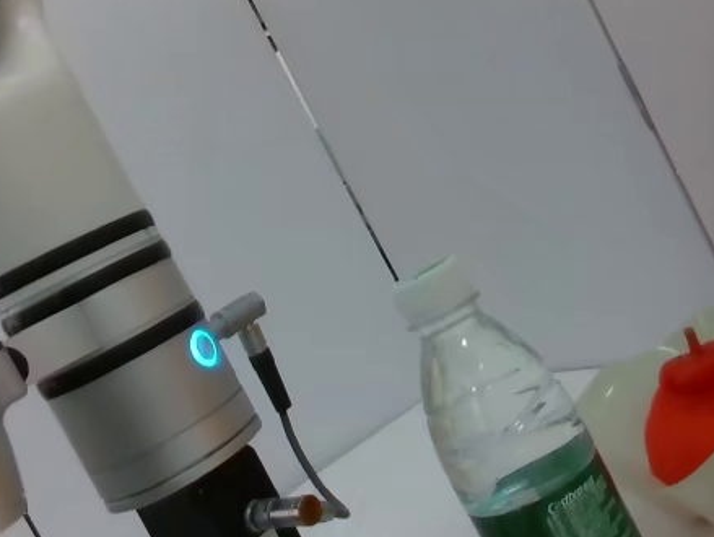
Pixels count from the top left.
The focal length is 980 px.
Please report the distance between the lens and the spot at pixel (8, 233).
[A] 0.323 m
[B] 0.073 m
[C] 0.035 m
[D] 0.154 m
A
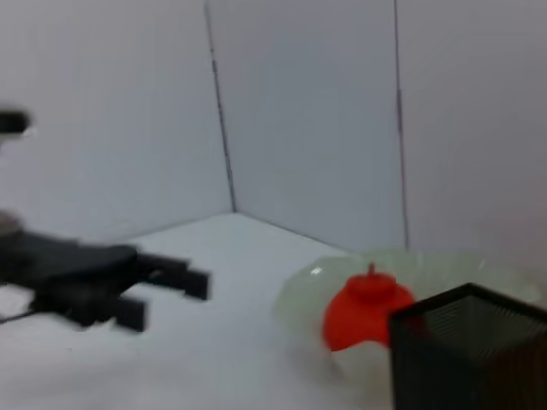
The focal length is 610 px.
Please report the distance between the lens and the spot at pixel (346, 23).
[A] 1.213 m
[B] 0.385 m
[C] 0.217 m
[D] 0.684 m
D
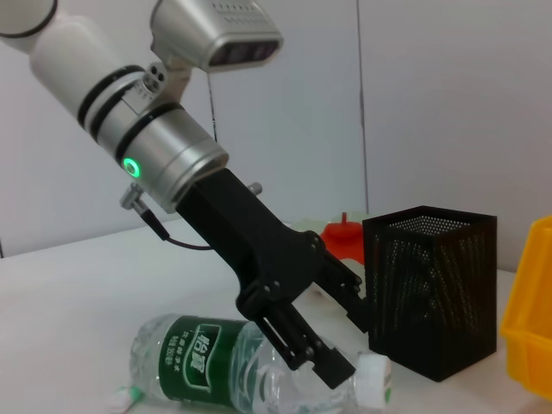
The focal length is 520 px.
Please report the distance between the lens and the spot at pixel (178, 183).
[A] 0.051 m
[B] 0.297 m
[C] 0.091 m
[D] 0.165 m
B
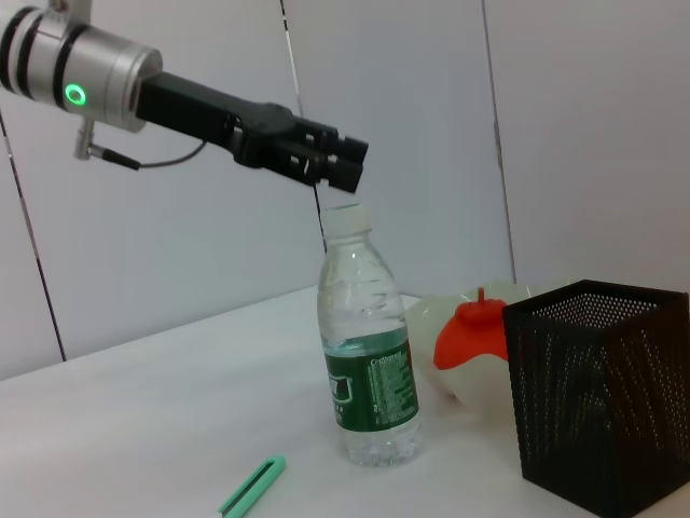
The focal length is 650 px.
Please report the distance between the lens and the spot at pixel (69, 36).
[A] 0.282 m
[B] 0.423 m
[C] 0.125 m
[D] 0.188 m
B
